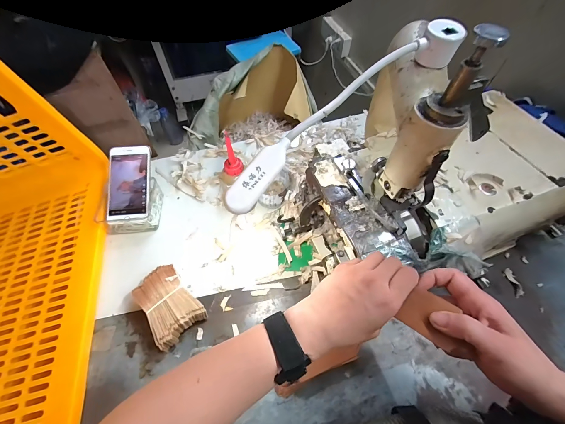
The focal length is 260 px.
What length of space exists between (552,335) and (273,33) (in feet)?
4.99

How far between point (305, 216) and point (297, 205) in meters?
0.07

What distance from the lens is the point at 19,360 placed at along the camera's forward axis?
38.5cm

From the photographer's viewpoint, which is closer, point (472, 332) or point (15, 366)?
point (472, 332)

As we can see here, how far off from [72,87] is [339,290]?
5.219ft

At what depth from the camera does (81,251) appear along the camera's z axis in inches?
18.26

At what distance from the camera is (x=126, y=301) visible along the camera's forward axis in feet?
1.44

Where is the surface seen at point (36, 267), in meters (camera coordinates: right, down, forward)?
(-0.436, 0.098, 0.462)

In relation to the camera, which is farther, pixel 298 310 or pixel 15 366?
pixel 15 366

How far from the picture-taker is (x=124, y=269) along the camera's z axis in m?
0.48

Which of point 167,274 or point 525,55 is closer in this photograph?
point 167,274

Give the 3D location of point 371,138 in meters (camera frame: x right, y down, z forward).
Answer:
(0.155, -0.129, 0.456)

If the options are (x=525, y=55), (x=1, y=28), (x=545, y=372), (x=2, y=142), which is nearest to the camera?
(x=545, y=372)

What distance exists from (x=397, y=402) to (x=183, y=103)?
5.790 feet

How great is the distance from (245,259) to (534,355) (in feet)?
1.27

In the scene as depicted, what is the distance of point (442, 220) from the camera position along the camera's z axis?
14.56 inches

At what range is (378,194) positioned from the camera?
14.53 inches

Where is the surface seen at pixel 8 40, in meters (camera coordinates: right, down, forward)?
(-1.190, -0.744, 1.133)

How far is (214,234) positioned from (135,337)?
0.21m

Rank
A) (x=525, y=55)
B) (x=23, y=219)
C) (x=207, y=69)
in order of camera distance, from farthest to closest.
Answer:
(x=207, y=69) > (x=525, y=55) > (x=23, y=219)

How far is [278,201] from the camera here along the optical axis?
52.3 centimetres

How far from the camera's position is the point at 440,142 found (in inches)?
9.73

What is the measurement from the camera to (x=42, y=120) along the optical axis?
45.6 centimetres
